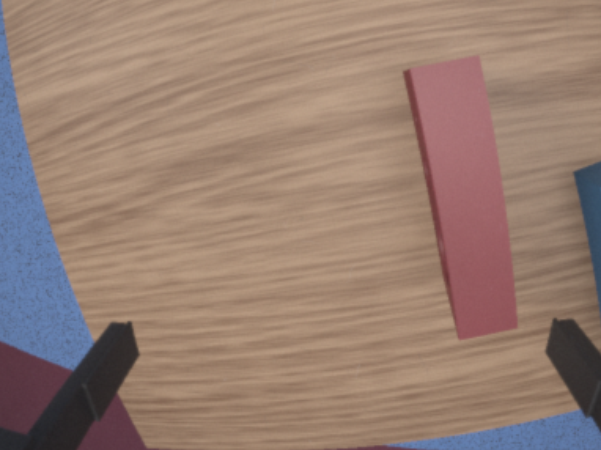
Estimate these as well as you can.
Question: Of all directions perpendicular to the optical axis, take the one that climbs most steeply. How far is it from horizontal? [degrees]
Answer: Approximately 21°.

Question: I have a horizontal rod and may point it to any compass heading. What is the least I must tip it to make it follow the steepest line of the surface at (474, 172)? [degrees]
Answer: Approximately 0°.

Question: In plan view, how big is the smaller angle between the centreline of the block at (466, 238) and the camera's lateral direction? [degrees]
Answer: Approximately 75°.

